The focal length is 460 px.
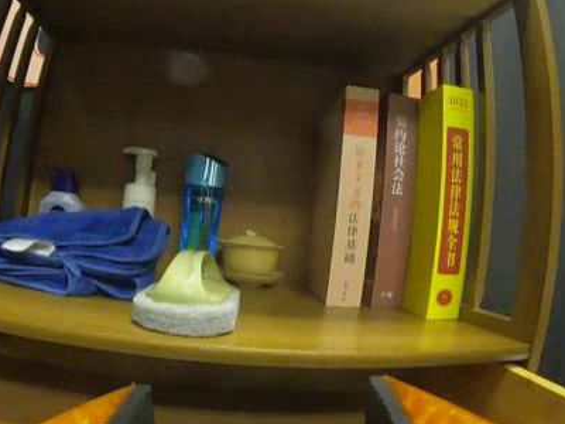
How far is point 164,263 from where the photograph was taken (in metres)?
0.626

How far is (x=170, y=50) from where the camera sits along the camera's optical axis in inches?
26.22

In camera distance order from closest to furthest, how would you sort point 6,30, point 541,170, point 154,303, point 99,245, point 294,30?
point 154,303
point 541,170
point 99,245
point 6,30
point 294,30

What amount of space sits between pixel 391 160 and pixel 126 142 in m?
0.382

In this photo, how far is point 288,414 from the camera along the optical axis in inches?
17.17

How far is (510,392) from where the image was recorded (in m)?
0.319

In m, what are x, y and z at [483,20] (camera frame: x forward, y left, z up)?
(0.467, -0.241, 0.258)

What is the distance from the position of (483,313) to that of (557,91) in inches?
9.92

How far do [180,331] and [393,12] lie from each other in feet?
1.521

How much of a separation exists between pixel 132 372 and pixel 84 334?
0.760 ft

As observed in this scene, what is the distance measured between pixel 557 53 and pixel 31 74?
148.0cm

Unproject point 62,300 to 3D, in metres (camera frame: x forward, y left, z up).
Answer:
(0.363, 0.190, -0.089)

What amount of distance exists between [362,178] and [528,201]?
0.198m

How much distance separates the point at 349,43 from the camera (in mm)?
608

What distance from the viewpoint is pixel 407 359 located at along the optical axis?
0.316 meters

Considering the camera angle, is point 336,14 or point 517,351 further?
point 336,14

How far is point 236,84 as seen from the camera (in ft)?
2.245

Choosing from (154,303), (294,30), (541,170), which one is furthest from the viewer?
(294,30)

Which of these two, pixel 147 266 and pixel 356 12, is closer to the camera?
pixel 147 266

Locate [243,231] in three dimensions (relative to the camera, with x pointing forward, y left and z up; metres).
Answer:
(0.679, 0.057, -0.032)

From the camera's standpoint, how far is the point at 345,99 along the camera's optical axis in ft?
1.721

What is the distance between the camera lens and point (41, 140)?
0.625m

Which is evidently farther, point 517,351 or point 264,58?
point 264,58
